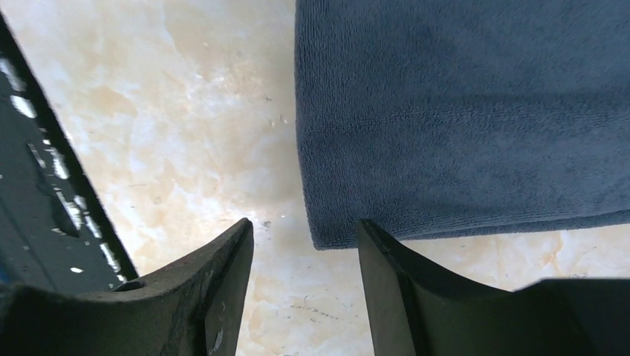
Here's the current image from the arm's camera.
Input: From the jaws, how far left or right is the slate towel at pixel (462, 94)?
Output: 7.7 cm right
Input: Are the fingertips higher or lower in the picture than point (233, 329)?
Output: higher
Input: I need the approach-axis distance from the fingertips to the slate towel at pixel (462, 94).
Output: ~5.4 cm
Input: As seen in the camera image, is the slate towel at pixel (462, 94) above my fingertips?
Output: yes
